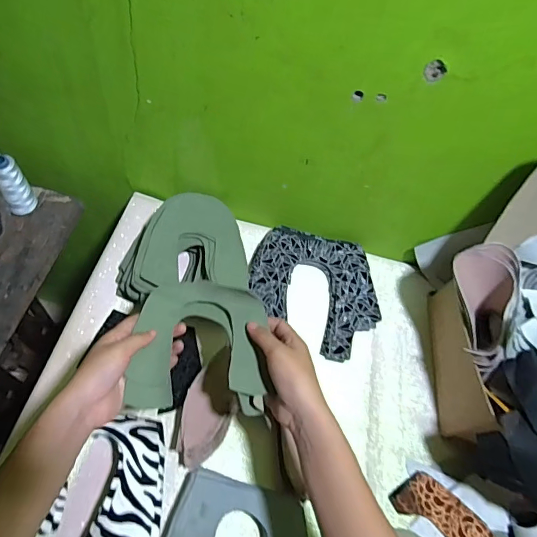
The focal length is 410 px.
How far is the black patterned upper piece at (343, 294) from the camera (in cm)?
62.7
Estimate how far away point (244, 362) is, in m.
0.448
